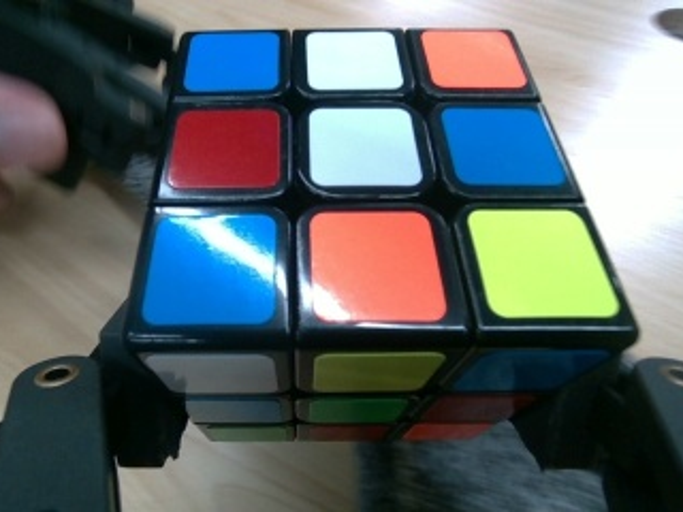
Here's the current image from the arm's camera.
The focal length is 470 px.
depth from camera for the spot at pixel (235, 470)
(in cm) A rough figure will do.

14

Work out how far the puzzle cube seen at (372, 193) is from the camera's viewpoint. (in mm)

61

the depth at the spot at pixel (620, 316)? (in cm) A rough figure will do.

5

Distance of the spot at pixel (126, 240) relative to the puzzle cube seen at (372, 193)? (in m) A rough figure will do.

0.16

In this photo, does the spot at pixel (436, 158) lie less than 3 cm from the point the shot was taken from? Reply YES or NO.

NO

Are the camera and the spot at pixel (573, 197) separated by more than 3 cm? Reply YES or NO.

YES

